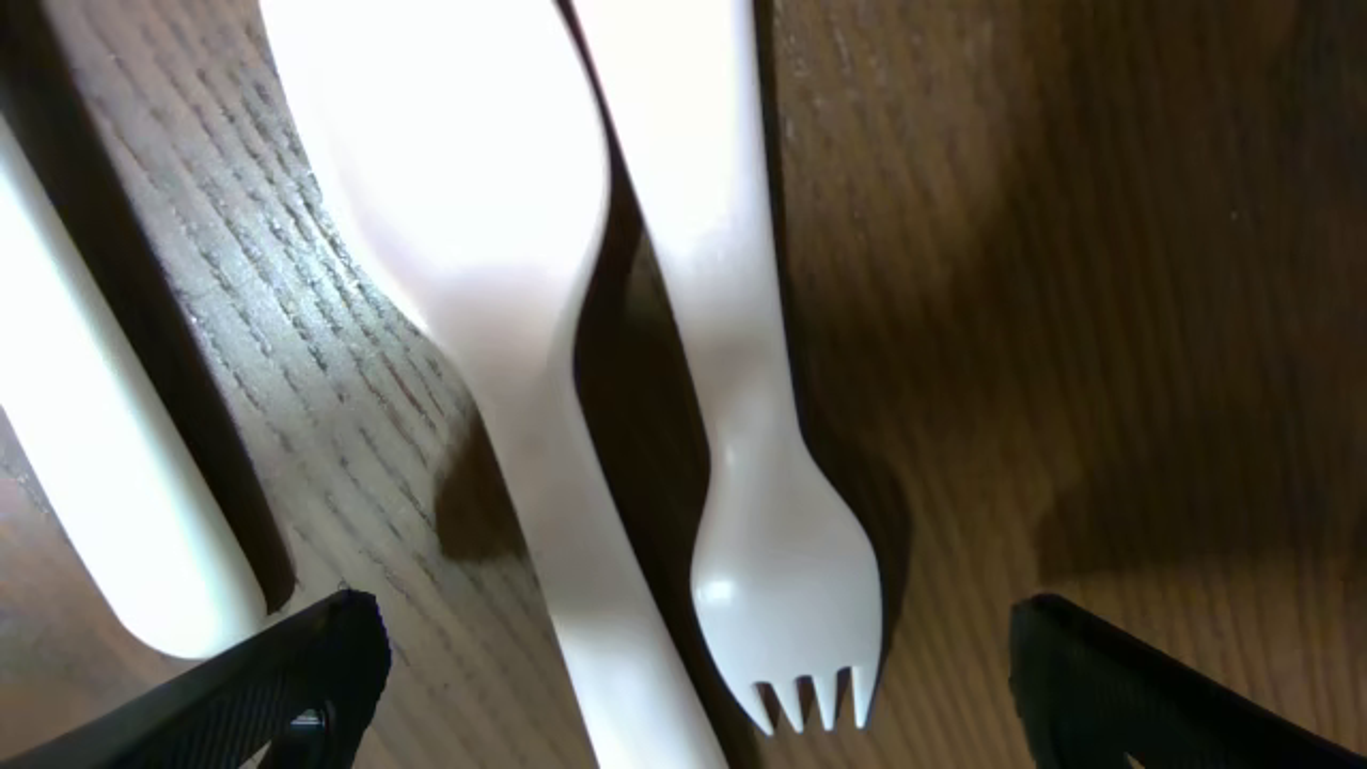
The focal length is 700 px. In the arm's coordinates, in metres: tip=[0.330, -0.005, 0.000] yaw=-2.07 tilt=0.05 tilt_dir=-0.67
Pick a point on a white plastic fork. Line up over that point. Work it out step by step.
White plastic fork: at (784, 567)
Where the gripper would land: (682, 599)
Error right in the image ≈ 0.015 m
Error up in the image ≈ 0.007 m
Image right, in the arm's axes = (cos(yaw), sin(yaw)) = (cos(-2.07), sin(-2.07)) = (-0.479, -0.878)
Image up, in the arm's axes = (-sin(yaw), cos(yaw)) = (0.878, -0.479)
Move = error right × image right + error up × image up = 0.015 × (-0.479, -0.878) + 0.007 × (0.878, -0.479) = (-0.001, -0.017) m
Goal = tip + move = (0.330, -0.005) + (-0.001, -0.017) = (0.329, -0.022) m
Length of the move = √((-0.001)² + (-0.017)²) = 0.017 m
Lined up already (within 0.02 m)? 0.017 < 0.02, so yes
